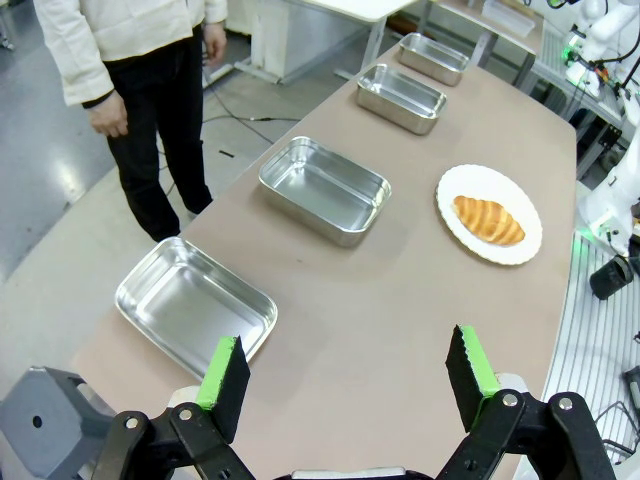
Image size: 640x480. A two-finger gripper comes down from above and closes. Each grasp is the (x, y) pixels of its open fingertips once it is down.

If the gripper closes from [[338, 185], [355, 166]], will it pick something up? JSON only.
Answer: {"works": true}

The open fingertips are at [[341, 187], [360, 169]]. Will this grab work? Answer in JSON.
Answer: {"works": true}

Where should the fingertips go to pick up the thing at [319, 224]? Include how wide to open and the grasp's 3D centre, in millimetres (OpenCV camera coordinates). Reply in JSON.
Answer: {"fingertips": [[361, 218], [380, 227]], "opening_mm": 33, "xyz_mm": [79, -35, 554]}

